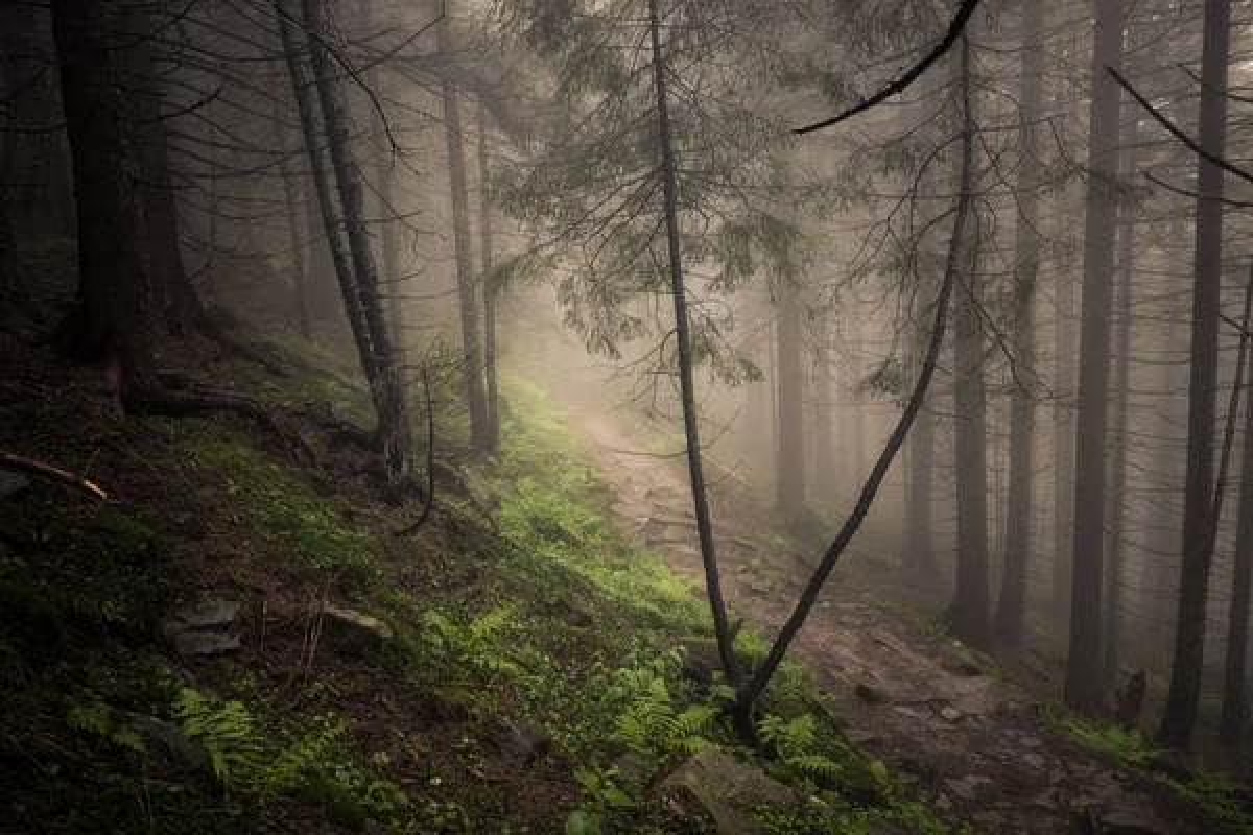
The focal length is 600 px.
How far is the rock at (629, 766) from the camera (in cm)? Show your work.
Edges: (611, 768), (651, 768)
Physical size ≈ 30.8 cm
Apparent size = 651 - 611 = 40 px
Distance = focal length * physical size / apparent size = 600 * 30.8 / 40 = 462.0 cm
